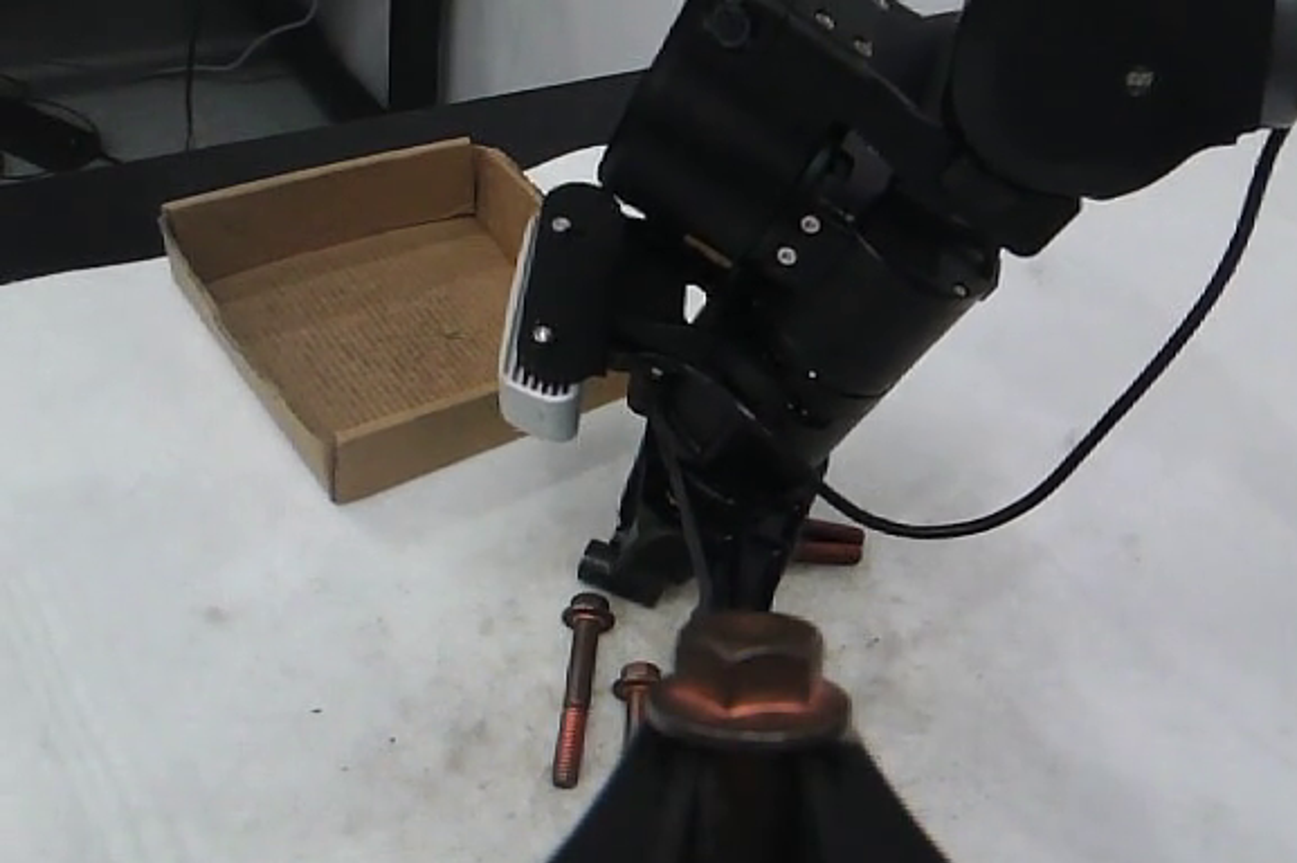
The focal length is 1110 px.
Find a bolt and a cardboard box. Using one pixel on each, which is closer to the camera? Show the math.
Bolt: at (587, 616), depth ≈ 42.2 cm
Cardboard box: at (351, 282), depth ≈ 52.7 cm
Comparison: 42.2 < 52.7
Closer: bolt
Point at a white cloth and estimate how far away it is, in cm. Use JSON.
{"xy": [1152, 706], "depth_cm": 47.7}
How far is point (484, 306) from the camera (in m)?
0.539
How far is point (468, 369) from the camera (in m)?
0.508
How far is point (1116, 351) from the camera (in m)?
0.643
